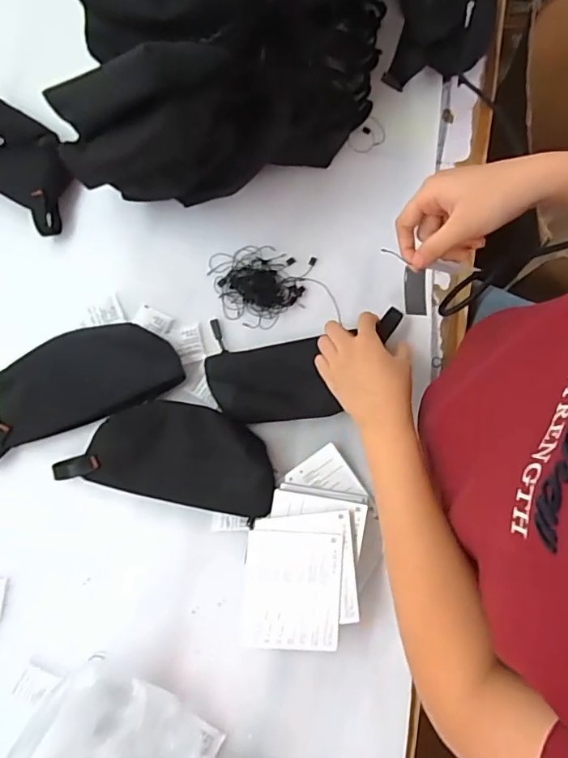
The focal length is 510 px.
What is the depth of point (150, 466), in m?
0.509
